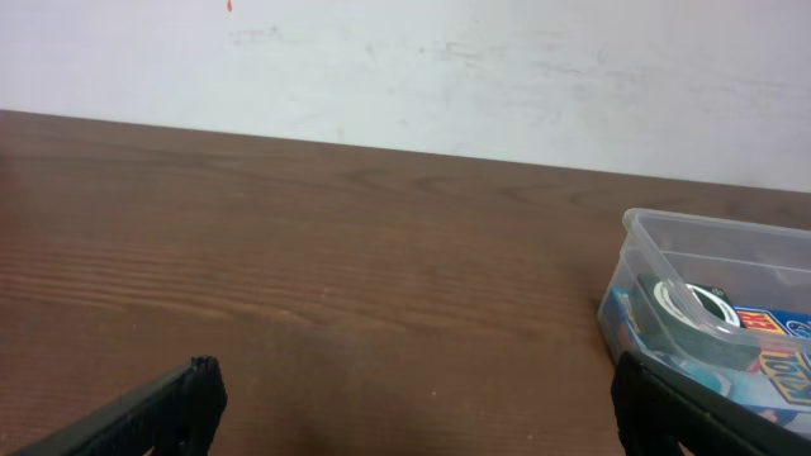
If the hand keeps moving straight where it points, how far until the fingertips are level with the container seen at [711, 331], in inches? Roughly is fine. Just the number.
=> 4
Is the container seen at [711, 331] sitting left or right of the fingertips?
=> right
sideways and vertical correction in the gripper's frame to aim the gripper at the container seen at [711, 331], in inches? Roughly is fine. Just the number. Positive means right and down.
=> 7, 3
